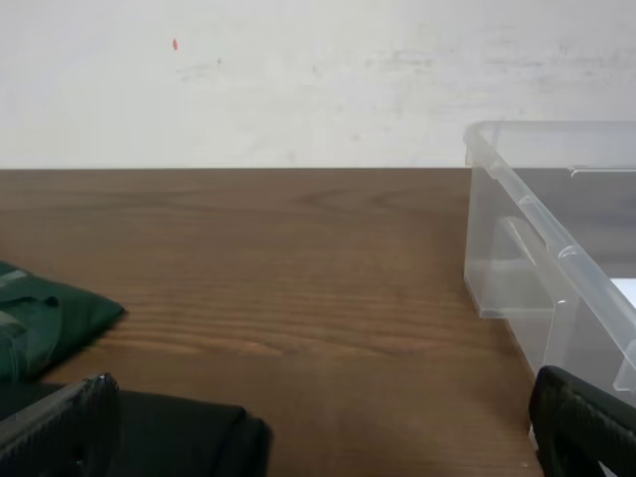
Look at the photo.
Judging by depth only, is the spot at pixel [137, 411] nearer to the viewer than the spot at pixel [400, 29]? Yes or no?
yes
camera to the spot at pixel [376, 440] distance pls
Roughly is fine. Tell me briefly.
Roughly 262 millimeters from the viewpoint.
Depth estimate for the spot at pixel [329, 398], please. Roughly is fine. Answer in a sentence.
I'd say 289 millimeters.
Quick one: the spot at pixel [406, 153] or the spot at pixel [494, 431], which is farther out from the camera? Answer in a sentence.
I'd go with the spot at pixel [406, 153].
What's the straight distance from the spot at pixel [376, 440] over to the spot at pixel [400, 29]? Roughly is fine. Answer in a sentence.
It comes to 458 millimeters.
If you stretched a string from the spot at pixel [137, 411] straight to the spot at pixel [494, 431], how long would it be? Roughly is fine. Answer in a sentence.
The distance is about 214 millimeters.
